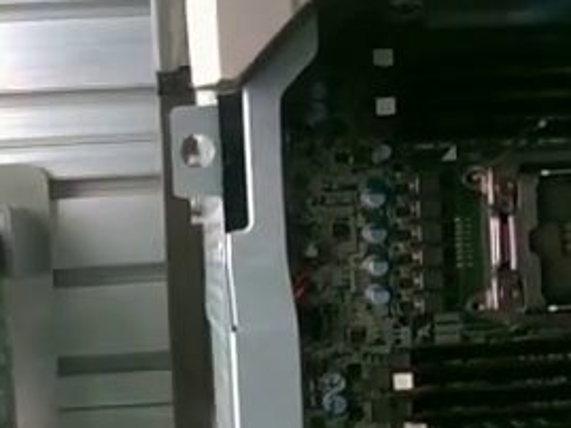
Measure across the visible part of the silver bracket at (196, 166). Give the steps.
Actual span ≈ 2.4 cm
Edge pixels: (196, 107), (196, 198)
Span in pixels = 198 - 107 = 91 px
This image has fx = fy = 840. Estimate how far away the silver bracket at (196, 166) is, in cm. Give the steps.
Depth = focal length * actual span / span in pixels = 840 * 2.4 / 91 = 22.2 cm
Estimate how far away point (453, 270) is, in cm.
36.1
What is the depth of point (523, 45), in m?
0.357
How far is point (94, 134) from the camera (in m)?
0.373
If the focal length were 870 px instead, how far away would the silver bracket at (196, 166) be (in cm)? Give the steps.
Depth = focal length * actual span / span in pixels = 870 * 2.4 / 91 = 22.9 cm
